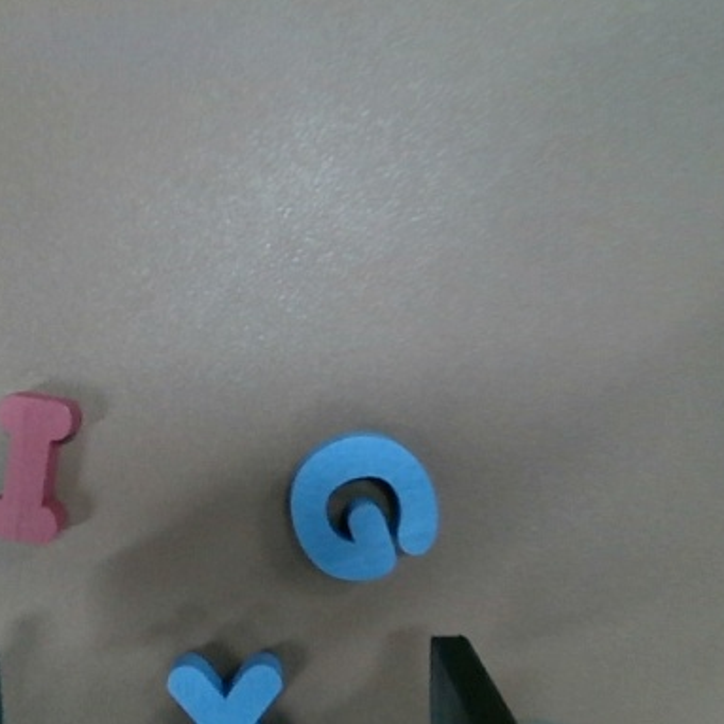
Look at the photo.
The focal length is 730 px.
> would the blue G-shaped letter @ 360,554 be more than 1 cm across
yes
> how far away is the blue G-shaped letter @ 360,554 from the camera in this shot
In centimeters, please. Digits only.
16.0
